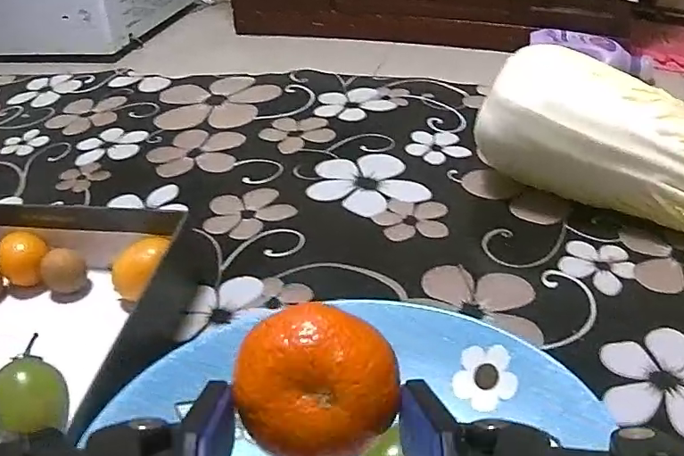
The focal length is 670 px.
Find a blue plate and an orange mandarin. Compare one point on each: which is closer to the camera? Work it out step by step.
Blue plate: at (552, 390), depth ~ 23.9 cm
Orange mandarin: at (316, 392), depth ~ 13.8 cm
Depths: 13.8 < 23.9
Closer to the camera: orange mandarin
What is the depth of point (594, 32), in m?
1.57
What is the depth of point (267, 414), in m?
0.14
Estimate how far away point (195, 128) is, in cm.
50.5
